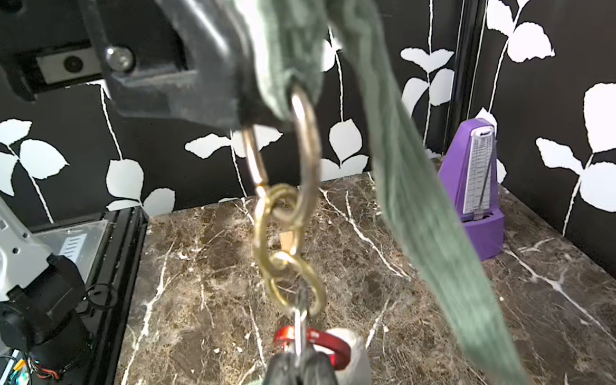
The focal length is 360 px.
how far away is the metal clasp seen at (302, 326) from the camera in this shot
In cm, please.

10.4 cm

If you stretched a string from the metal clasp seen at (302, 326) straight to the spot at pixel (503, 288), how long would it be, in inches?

20.4 in

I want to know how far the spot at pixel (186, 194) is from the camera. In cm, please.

76.7 cm

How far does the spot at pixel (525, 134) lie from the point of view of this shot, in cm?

63.9 cm

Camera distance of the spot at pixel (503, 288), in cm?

52.9 cm

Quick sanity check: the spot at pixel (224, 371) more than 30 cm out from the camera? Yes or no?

Yes

